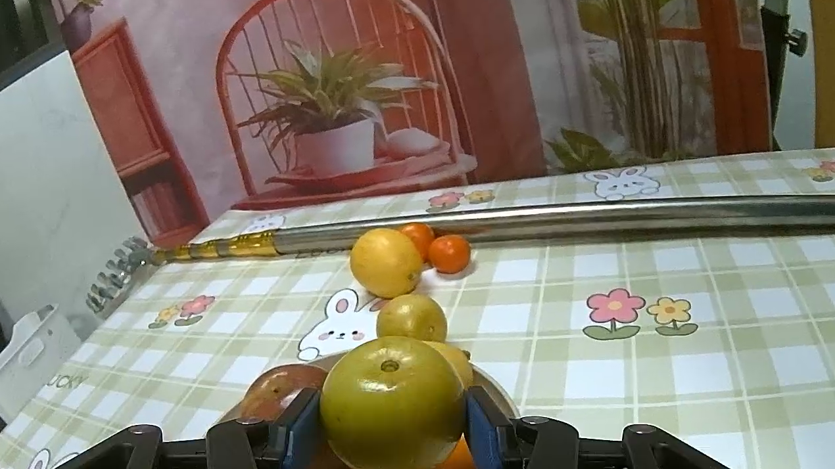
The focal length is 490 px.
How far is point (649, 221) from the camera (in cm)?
36.3
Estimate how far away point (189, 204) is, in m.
0.932
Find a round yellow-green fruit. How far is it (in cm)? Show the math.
Position in the image: (391, 397)
Endpoints: (320, 408), (464, 408)
Size in the image = 464 − 320 = 144 px
Actual size ≈ 4.0 cm
Distance = focal length × actual size / size in the image = 490 × 4.0 / 144 = 13.6 cm
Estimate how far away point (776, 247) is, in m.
0.302
